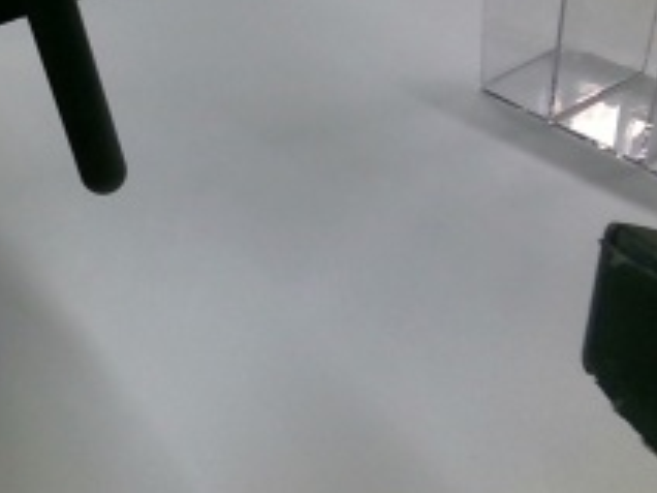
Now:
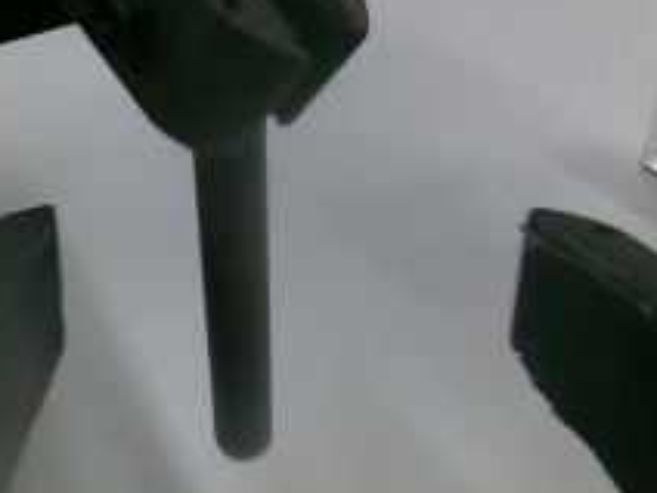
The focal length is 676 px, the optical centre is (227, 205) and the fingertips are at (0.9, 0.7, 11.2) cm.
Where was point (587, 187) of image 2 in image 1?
[441, 113]
